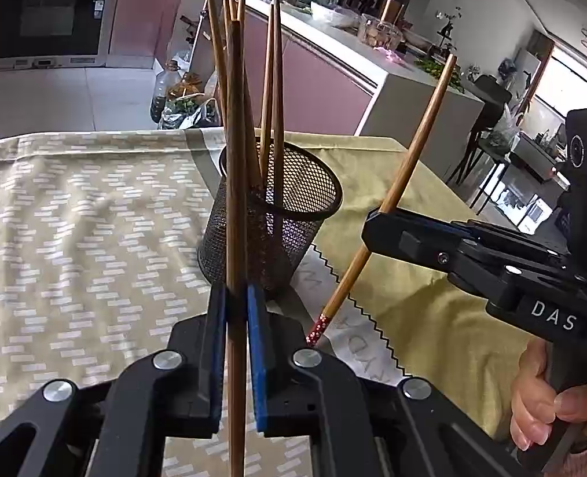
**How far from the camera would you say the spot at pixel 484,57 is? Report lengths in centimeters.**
491.0 cm.

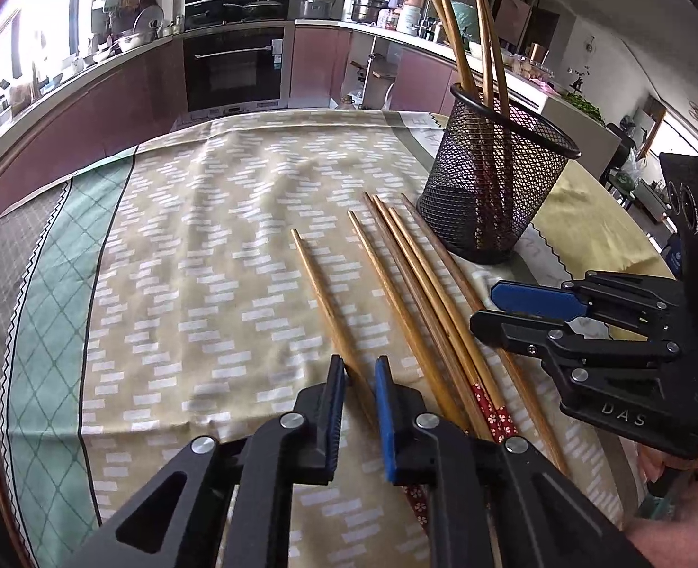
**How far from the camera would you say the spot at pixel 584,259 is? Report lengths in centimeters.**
21.2 cm.

